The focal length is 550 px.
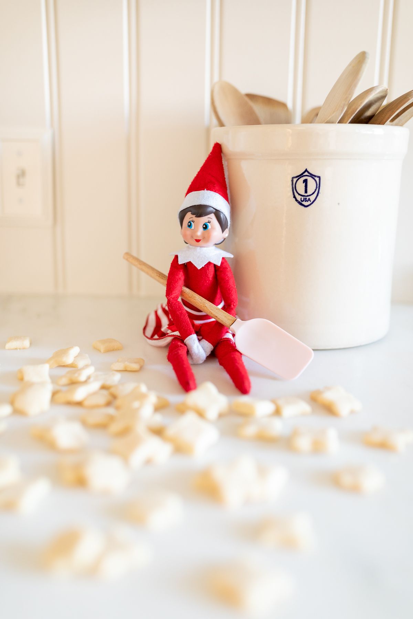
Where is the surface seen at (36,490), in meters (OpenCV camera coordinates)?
(-0.12, 0.13, 0.40)

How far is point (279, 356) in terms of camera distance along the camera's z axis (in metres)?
0.65

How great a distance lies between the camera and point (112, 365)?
0.66 metres

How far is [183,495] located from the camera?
0.41 m

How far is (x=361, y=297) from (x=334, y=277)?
0.05 m

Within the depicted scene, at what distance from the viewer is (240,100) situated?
82cm

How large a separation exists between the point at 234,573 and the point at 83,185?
77cm

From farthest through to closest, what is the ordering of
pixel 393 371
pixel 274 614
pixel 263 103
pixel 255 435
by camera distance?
pixel 263 103, pixel 393 371, pixel 255 435, pixel 274 614

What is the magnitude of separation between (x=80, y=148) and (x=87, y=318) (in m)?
0.30

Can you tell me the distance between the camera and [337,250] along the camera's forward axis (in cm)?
70

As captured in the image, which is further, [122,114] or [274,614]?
[122,114]

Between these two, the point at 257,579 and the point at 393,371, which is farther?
the point at 393,371

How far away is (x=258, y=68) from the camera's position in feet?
2.95

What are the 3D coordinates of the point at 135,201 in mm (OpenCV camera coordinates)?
(-125, -191, 961)

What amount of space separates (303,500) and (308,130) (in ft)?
1.41

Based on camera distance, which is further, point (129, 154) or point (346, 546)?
point (129, 154)

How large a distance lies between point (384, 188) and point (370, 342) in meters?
0.21

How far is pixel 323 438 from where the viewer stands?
18.7 inches

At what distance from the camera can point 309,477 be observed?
44 centimetres

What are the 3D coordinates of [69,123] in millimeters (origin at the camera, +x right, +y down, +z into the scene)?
(-236, -320, 940)

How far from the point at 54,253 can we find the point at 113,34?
15.1 inches

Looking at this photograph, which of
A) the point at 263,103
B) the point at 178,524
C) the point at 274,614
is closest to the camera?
the point at 274,614

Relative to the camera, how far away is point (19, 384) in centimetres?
62
